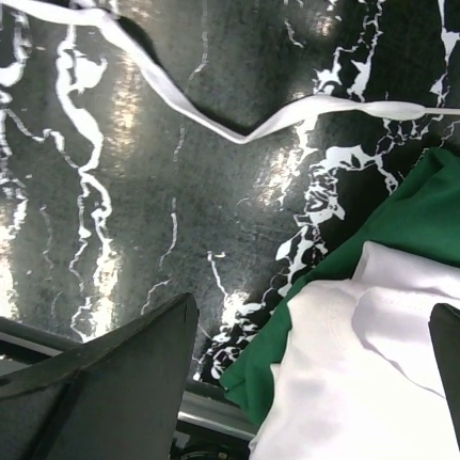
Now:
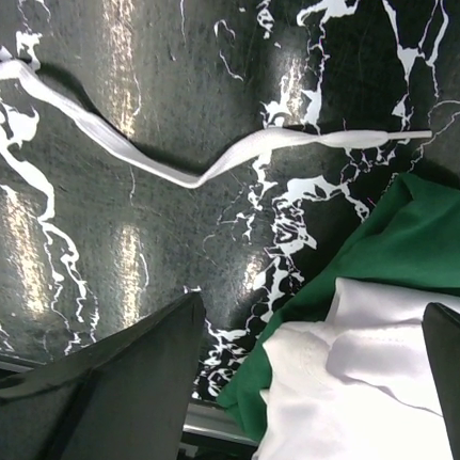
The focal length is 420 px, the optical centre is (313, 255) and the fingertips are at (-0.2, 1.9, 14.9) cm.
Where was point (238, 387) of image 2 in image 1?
[248, 362]
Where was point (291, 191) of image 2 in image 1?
[329, 159]
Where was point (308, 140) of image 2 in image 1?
[353, 106]
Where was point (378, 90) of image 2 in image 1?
[421, 67]
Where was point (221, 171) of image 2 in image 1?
[268, 132]
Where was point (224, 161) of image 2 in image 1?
[272, 122]
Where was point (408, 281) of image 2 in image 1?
[431, 249]
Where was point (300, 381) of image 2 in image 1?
[320, 343]
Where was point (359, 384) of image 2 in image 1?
[374, 354]
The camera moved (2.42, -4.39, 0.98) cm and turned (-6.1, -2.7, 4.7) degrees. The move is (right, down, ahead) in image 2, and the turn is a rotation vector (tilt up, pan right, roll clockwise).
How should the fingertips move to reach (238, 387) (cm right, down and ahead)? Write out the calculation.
Match in image 1: (248, 362)
Lens distortion: small
Corrected for the turn = (248, 362) rotated by (6.1, 2.7, -4.7) degrees = (276, 319)
Disparity in y = 319 - 387 = -68 px
Pixels from centre = 319 - 255 = 64 px
Depth = (focal length * move down - pixels from centre * move ahead) / disparity = (420 * (-4.39) - 64 * 0.98) / (-68) = (-1843.8 - 62.72) / (-68) = -1906.52 / (-68) = 28.0 cm
Right of the camera = (x - centre x) * depth / focal length = (238 - 313) * 28.0 / 420 = -5.0 cm
Down from the camera = (y - centre y) * depth / focal length = (387 - 255) * 28.0 / 420 = 8.8 cm
Offset = (right, down, depth) - fingertips = (-5.0, 8.8, 28.0) - (-0.2, 1.9, 14.9) = (-4.8, 6.9, 13.1) cm
Is that point where the fingertips would close? no
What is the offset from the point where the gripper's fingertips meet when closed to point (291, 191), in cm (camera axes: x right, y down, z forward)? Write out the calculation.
Match in image 1: (329, 159)
Lens distortion: small
Corrected for the turn = (329, 159) rotated by (6.1, 2.7, -4.7) degrees = (340, 108)
Disparity in y = 108 - 191 = -83 px
Pixels from centre = 108 - 255 = -147 px
Depth = (focal length * move down - pixels from centre * move ahead) / disparity = (420 * (-4.39) - (-147) * 0.98) / (-83) = (-1843.8 - (-144.06)) / (-83) = -1699.74 / (-83) = 20.5 cm
Right of the camera = (x - centre x) * depth / focal length = (291 - 313) * 20.5 / 420 = -1.1 cm
Down from the camera = (y - centre y) * depth / focal length = (191 - 255) * 20.5 / 420 = -3.1 cm
Offset = (right, down, depth) - fingertips = (-1.1, -3.1, 20.5) - (-0.2, 1.9, 14.9) = (-0.9, -5.0, 5.6) cm
Is that point where the fingertips would close? no
